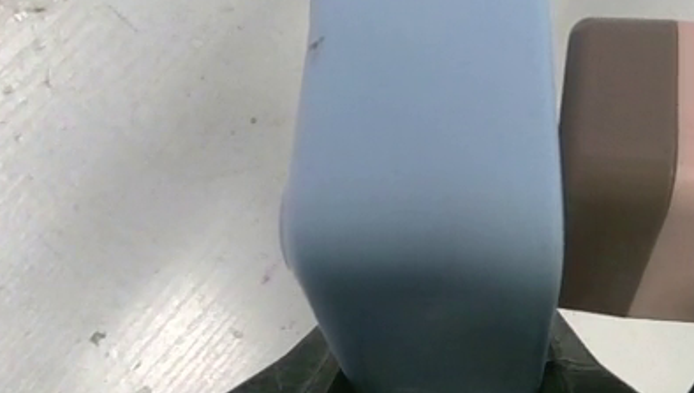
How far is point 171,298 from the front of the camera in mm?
253

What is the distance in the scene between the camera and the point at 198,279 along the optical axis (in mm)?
255

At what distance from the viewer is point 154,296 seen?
0.251 m

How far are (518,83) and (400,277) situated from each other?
0.023m

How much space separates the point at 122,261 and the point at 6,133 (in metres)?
0.048

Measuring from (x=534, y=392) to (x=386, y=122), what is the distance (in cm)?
4.7

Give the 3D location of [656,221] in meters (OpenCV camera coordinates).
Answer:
(0.036, 0.003, 0.084)

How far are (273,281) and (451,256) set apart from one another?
196 mm

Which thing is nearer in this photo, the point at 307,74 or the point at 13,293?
the point at 307,74

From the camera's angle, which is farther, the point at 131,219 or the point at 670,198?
the point at 131,219

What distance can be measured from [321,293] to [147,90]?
18.2 centimetres

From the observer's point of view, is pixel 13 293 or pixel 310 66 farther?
pixel 13 293

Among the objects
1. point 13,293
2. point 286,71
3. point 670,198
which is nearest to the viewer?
point 670,198

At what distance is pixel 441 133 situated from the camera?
0.246 ft

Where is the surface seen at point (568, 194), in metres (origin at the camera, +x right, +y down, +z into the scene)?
(0.025, 0.000, 0.085)

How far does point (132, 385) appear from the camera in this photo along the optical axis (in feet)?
0.823

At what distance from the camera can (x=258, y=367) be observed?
0.866ft

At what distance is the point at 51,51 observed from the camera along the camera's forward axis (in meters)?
0.236

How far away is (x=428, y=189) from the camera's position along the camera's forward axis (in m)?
0.072

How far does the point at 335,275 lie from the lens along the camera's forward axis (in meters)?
0.075

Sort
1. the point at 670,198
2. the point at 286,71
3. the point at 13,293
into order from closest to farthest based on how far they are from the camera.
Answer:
1. the point at 670,198
2. the point at 13,293
3. the point at 286,71

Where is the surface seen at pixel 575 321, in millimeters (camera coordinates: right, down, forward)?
(95, 52, 307)

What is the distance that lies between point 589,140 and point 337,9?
32mm
